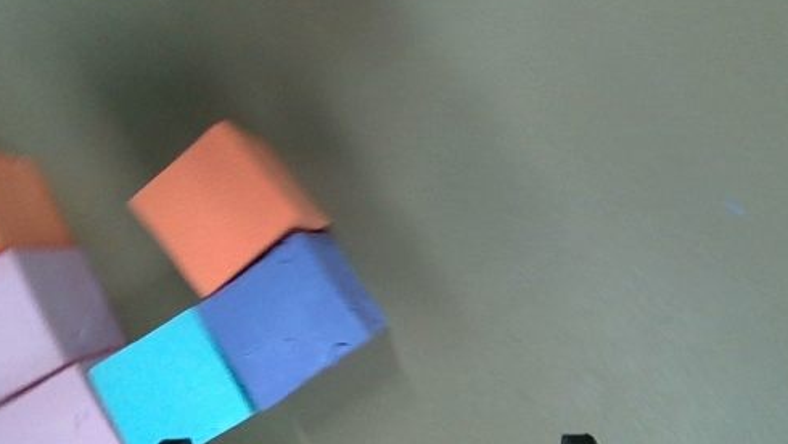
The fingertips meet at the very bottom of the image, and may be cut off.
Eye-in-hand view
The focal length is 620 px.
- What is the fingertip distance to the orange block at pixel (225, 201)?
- About 6.6 inches.
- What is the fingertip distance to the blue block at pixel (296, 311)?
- About 5.3 inches.
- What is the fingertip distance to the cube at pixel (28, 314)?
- About 8.7 inches.
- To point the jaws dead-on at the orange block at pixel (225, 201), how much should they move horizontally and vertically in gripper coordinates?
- Left: 3.1 inches, up: 2.0 inches.
